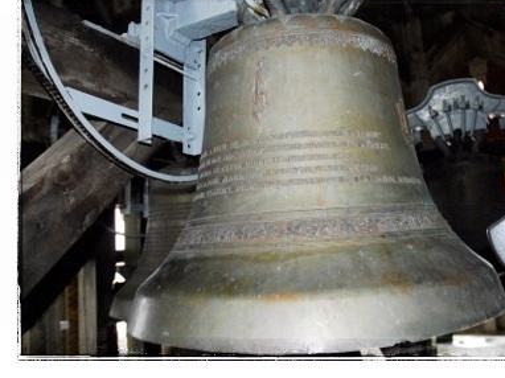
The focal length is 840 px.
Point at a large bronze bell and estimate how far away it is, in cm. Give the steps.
Pixel: (311, 208)
Opposite edges: (298, 15), (319, 350)
Apparent size = √((319 − 298)² + (350 − 15)²) = 336 px
Actual size ≈ 100.0 cm
Depth = focal length × actual size / apparent size = 840 × 100.0 / 336 = 250.0 cm
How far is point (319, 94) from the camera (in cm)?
260.9
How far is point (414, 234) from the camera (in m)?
2.513
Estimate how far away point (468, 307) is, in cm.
235.7
